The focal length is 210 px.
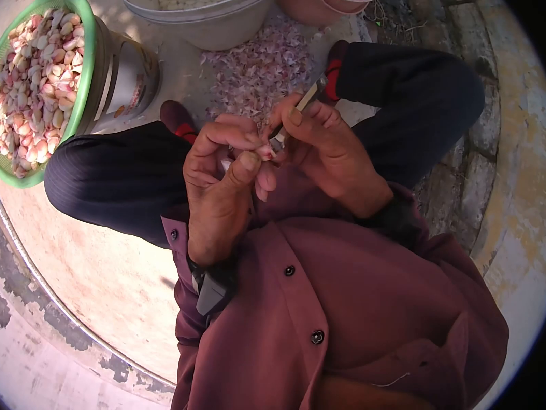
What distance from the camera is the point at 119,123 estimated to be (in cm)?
51.9

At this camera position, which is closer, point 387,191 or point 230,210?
point 230,210

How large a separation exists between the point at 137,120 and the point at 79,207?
510mm

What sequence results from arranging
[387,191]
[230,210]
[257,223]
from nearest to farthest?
[230,210]
[387,191]
[257,223]

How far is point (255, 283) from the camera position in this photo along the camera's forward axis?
0.223m

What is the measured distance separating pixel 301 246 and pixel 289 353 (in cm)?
11.3

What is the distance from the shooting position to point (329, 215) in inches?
11.00

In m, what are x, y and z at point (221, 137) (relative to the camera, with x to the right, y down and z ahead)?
(-0.040, -0.053, 0.155)

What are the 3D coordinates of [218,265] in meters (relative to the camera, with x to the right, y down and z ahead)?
(-0.062, 0.072, 0.232)

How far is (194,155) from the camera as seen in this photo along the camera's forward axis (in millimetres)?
170

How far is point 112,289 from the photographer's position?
0.893 m

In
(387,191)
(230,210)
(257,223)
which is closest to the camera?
(230,210)

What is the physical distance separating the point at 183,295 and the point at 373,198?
0.266 metres

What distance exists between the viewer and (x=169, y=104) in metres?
0.522

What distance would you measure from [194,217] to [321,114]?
157 millimetres

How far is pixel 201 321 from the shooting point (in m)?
0.248

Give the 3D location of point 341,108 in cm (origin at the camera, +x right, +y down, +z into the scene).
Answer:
(24.6, -32.5, 64.3)

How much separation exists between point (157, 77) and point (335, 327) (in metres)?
0.685

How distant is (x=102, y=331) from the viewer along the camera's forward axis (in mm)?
1179

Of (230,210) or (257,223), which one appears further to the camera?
(257,223)

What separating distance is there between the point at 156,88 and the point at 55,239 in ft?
3.473

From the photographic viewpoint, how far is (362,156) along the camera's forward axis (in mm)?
184
